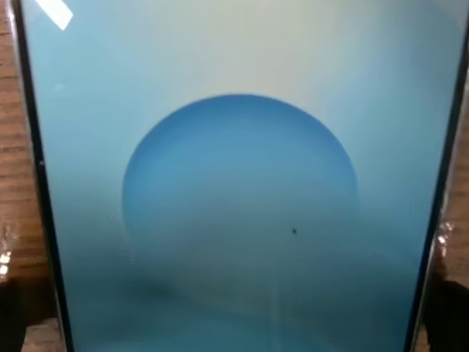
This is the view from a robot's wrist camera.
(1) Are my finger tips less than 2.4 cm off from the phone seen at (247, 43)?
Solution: no
